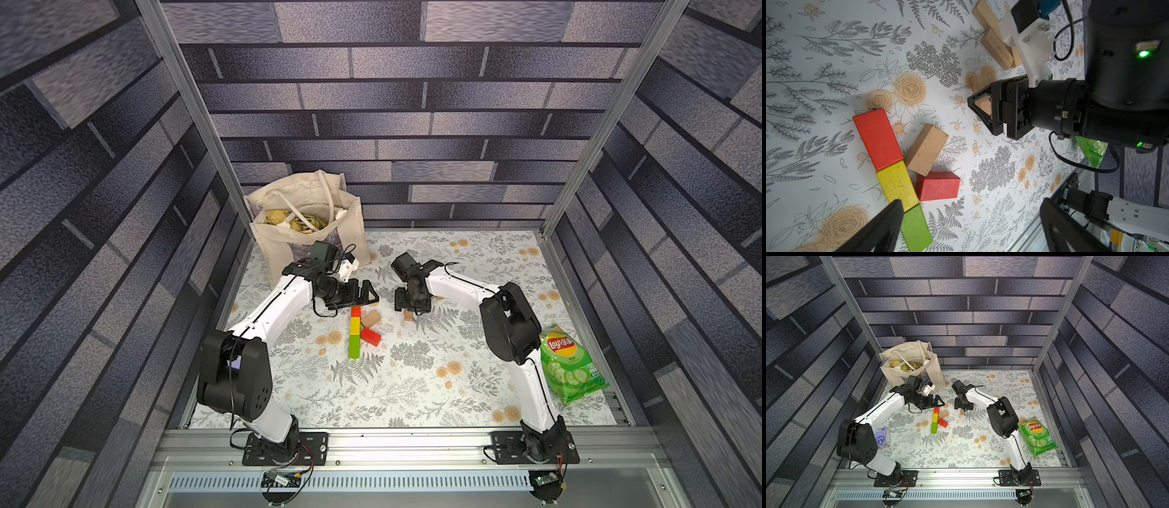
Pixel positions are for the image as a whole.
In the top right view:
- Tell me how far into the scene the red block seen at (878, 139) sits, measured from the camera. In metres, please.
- approx. 0.153 m
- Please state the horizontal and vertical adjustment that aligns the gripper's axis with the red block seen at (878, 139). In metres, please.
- left: 0.100 m, up: 0.005 m
